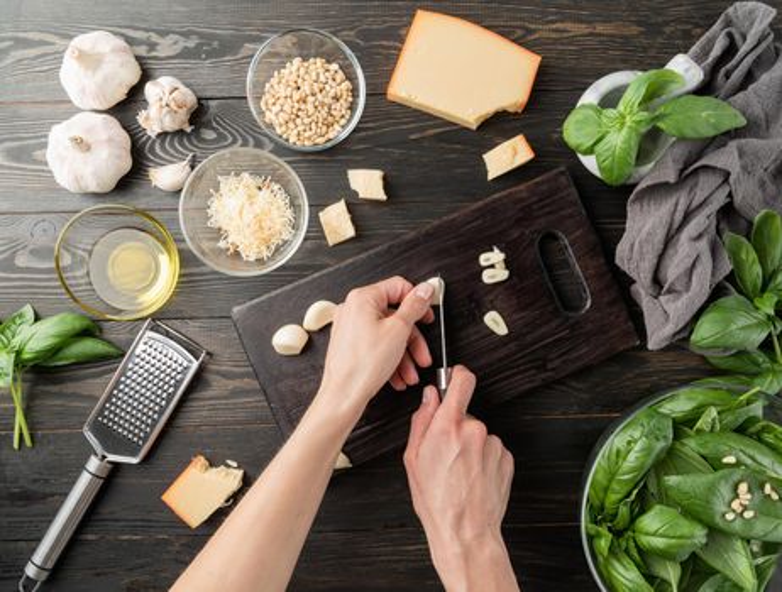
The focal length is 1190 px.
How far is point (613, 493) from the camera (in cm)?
82.0
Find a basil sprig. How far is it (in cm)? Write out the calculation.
Pixel: (640, 119)
Edge pixels: (566, 141), (728, 104)
Apparent size = √((728 − 566)² + (141 − 104)²) = 166 px
Real size ≈ 11.9 cm
Depth = focal length × real size ÷ apparent size = 1190 × 11.9 ÷ 166 = 85.3 cm
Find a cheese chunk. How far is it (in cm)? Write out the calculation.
Pixel: (461, 70)
Edge pixels: (398, 60), (534, 82)
Apparent size = √((534 − 398)² + (82 − 60)²) = 138 px
Real size ≈ 11.0 cm
Depth = focal length × real size ÷ apparent size = 1190 × 11.0 ÷ 138 = 94.9 cm
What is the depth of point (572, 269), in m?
0.959
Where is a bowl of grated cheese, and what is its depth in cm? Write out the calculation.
Pixel: (244, 212)
Edge pixels: (185, 185), (303, 239)
Apparent size = √((303 − 185)² + (239 − 185)²) = 130 px
Real size ≈ 10.4 cm
Depth = focal length × real size ÷ apparent size = 1190 × 10.4 ÷ 130 = 95.2 cm
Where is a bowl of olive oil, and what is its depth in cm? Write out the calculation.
Pixel: (117, 263)
Edge pixels: (60, 237), (175, 286)
Apparent size = √((175 − 60)² + (286 − 237)²) = 125 px
Real size ≈ 10.1 cm
Depth = focal length × real size ÷ apparent size = 1190 × 10.1 ÷ 125 = 96.2 cm
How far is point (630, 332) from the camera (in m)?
0.949
